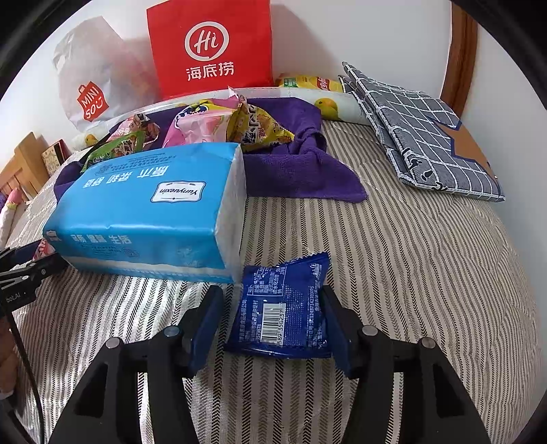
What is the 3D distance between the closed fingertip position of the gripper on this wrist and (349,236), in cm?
7.5

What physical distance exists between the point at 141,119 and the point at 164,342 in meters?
0.312

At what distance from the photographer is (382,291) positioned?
12.4 cm

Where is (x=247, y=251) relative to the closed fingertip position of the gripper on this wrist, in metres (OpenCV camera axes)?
(-0.017, -0.027, 0.017)

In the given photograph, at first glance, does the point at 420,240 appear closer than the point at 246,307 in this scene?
No

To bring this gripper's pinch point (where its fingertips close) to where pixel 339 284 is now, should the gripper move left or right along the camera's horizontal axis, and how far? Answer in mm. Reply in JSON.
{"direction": "right", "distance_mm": 44}

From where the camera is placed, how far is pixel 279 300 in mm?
108

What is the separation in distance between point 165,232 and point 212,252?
2.4 cm

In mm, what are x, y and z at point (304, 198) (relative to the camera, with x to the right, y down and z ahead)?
(29, -33, 179)

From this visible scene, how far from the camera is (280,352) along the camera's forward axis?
0.307ft

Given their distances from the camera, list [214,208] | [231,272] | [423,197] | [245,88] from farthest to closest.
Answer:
[245,88], [423,197], [231,272], [214,208]

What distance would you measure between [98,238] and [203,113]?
14.5cm

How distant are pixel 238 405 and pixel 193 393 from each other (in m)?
0.025

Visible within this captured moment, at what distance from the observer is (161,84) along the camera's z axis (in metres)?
0.297

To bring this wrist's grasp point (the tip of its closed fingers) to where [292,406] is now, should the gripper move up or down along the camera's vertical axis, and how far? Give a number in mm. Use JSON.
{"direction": "down", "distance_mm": 51}

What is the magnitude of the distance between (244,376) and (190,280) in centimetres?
6.9

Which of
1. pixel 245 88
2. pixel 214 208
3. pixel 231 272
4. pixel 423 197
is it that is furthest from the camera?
pixel 245 88

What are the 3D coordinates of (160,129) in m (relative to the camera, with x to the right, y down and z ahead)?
(-0.186, -0.184, 0.289)

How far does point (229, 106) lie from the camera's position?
0.725ft

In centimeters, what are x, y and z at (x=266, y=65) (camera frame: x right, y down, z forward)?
(-0.7, -30.1, 27.5)

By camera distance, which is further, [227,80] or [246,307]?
[227,80]

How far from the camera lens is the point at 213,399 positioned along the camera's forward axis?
0.084 m

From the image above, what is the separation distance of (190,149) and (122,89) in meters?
0.376

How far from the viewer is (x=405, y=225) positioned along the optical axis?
0.528 feet

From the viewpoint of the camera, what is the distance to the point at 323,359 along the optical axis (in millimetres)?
98

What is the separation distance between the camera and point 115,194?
98 millimetres

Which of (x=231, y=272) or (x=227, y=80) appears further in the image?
(x=227, y=80)
